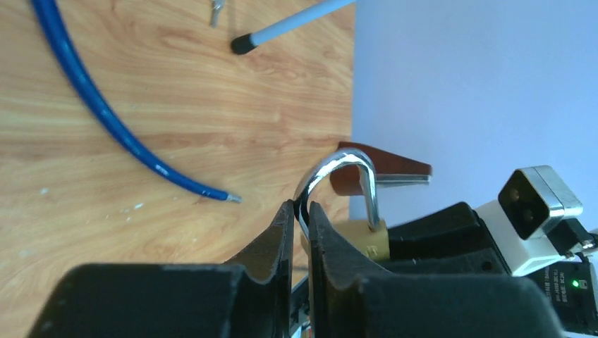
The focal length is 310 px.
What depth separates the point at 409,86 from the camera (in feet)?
2.47

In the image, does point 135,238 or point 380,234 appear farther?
point 135,238

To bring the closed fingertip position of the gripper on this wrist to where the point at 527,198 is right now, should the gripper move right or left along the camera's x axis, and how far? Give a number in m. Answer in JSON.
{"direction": "right", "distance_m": 0.160}

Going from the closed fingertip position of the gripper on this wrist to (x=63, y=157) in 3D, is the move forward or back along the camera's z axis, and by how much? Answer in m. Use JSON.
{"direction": "forward", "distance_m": 0.057}

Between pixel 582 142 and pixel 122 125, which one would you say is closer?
pixel 122 125

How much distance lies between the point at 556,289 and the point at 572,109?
0.56m

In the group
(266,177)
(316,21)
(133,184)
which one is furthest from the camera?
(316,21)

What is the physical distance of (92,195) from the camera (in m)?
0.23

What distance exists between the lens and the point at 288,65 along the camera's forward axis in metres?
0.47

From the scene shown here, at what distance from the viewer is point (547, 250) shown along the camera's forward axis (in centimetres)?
21.4

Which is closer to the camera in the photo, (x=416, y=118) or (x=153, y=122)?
(x=153, y=122)

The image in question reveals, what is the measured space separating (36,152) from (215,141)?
0.536 ft

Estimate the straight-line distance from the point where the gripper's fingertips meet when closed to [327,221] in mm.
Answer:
38

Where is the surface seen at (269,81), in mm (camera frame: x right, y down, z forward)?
(-49, -127, 425)

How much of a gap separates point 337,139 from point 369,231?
471 mm

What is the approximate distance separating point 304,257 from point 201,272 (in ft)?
1.79

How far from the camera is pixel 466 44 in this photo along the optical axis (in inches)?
27.11

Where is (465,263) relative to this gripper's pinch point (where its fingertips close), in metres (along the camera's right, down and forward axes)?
(0.116, 0.048, 0.065)

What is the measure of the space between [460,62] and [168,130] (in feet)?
2.21

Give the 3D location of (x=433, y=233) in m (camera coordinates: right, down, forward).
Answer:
(0.101, 0.048, 0.237)

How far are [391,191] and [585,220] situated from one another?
402mm

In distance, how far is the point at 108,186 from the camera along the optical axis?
235 millimetres

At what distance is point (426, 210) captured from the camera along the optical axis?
77.1 centimetres

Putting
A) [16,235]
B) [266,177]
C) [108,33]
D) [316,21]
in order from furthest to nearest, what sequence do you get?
[316,21], [266,177], [108,33], [16,235]

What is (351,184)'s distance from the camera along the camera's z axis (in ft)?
2.15

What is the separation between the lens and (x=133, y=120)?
250 millimetres

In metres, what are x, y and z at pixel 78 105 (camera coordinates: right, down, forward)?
(-0.159, -0.047, 0.213)
